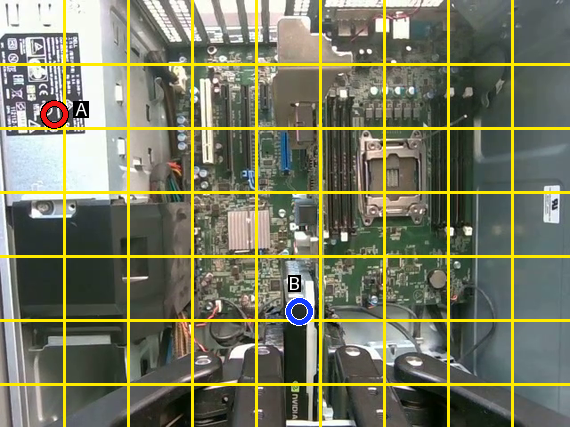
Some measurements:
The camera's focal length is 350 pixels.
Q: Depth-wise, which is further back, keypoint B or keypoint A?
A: keypoint A
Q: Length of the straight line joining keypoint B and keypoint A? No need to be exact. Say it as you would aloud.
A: twenty-one centimetres
